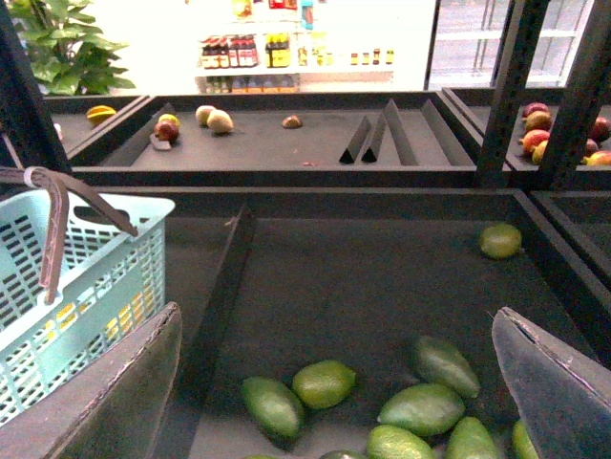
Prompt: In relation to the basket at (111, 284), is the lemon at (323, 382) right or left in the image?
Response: right

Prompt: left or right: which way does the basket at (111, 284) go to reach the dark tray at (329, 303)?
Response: right

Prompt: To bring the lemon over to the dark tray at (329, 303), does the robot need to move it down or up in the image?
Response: up

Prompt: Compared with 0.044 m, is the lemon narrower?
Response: no

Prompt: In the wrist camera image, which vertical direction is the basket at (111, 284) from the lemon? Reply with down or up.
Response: up

